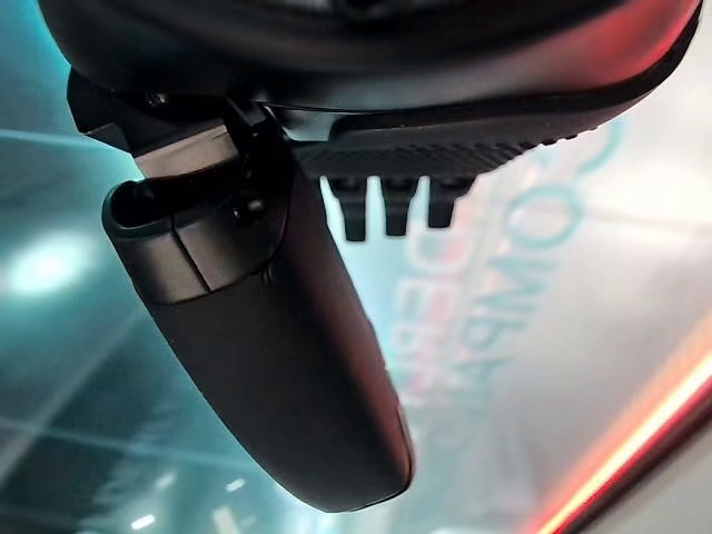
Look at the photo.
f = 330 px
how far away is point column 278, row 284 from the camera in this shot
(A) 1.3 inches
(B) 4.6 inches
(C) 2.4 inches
C
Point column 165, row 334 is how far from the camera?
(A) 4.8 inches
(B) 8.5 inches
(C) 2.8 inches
C
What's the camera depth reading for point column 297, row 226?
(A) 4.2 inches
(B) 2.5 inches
B
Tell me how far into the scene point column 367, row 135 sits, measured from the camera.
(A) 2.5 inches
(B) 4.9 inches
A
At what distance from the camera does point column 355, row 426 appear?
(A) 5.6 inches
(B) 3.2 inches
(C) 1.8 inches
B
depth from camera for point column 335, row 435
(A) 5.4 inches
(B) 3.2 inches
B
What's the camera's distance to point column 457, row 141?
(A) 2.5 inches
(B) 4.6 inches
A
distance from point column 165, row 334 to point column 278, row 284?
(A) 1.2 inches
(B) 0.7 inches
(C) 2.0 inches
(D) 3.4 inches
A
